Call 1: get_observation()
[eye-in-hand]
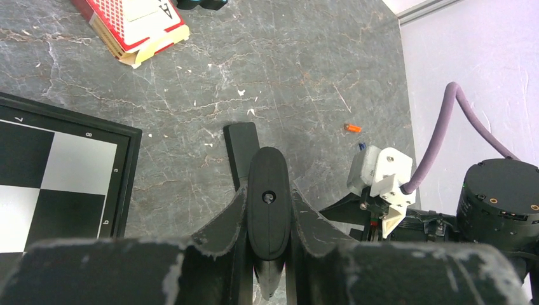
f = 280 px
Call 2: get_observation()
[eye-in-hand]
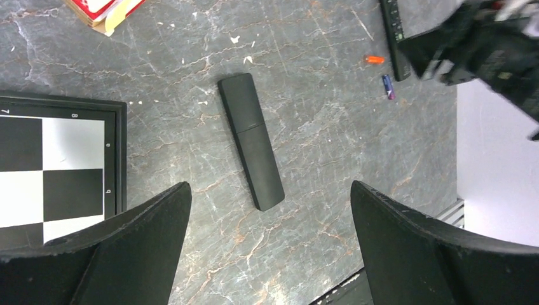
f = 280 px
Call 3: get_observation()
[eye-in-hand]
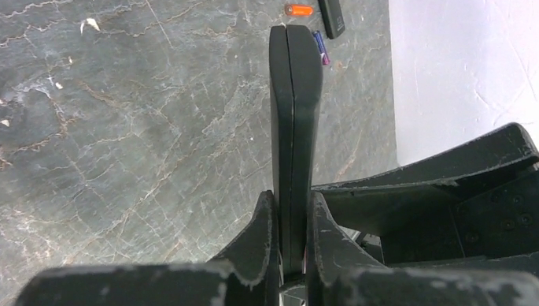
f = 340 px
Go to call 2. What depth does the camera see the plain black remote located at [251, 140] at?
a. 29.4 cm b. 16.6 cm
a.
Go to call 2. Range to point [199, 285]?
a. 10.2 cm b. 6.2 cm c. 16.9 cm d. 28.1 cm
d.
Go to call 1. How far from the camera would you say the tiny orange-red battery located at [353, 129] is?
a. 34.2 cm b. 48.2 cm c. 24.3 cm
b.
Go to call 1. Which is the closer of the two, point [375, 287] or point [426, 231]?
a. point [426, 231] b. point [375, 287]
b.
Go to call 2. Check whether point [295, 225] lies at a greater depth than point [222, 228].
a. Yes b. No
a.
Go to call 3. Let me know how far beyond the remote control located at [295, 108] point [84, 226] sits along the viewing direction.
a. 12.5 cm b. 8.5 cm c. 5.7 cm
a.
